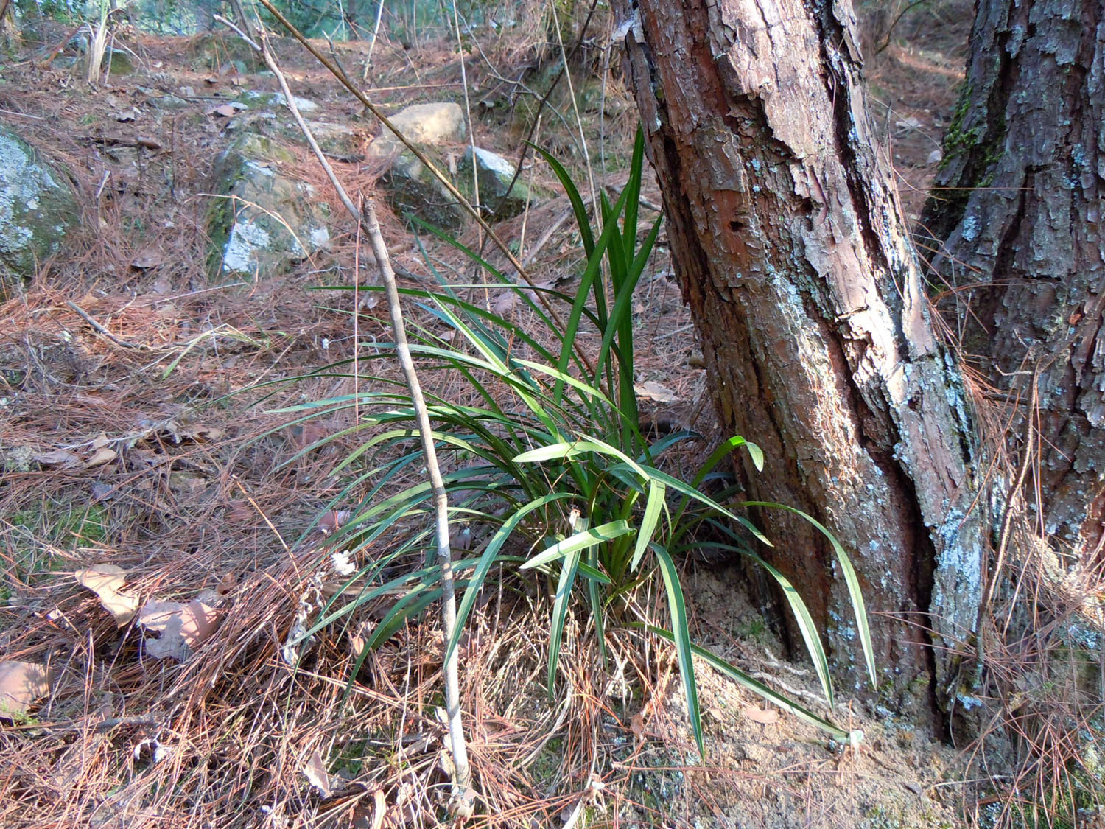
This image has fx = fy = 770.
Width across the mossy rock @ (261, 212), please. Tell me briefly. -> Maybe 29.0 cm.
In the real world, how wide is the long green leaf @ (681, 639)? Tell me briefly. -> 1.7 cm, roughly.
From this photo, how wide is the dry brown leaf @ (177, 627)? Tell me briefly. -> 7.3 cm or so.
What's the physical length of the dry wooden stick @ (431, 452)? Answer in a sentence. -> It's 78.9 cm long.
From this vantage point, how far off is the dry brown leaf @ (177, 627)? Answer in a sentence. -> I'd estimate 93.3 cm.
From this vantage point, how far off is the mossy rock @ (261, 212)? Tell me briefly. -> Estimated at 180.6 cm.
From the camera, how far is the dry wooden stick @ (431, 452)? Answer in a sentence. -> It's about 71.3 cm away.
